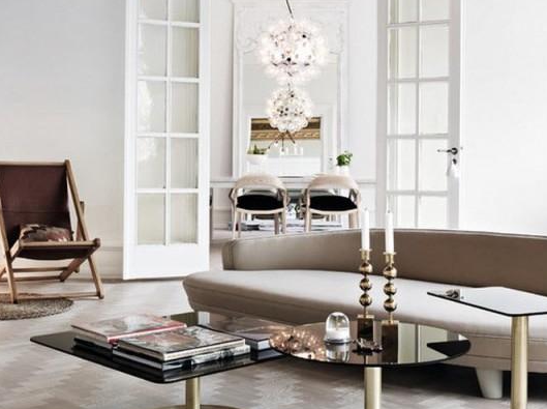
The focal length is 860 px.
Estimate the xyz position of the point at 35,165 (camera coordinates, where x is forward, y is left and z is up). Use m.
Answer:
(6.93, 1.91, 0.32)

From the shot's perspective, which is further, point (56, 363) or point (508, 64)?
point (508, 64)

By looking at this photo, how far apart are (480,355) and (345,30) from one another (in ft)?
28.8

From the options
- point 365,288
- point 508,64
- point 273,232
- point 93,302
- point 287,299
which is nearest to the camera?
point 365,288

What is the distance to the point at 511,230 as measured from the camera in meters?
7.37

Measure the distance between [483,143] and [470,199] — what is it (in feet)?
1.60

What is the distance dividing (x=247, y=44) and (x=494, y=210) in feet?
18.4

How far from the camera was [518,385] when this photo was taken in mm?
2986

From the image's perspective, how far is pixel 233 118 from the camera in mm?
11931

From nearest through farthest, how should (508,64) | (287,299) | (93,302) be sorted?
1. (287,299)
2. (93,302)
3. (508,64)

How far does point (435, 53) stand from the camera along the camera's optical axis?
6888 mm

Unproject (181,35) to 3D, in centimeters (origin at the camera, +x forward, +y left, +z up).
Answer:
(731, 79, 144)

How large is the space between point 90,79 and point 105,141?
55 centimetres

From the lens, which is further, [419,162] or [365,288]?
[419,162]

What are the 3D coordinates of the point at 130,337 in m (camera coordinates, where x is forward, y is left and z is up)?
(3.15, 0.51, -0.47)

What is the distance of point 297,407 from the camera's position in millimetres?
3678

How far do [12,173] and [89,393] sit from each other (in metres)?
3.39

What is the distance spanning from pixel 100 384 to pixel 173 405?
49 centimetres

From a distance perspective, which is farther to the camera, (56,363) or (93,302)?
(93,302)

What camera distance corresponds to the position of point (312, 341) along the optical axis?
308cm

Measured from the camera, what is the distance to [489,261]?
460 cm

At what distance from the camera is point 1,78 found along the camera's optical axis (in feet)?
24.3

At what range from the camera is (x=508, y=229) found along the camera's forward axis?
734 cm
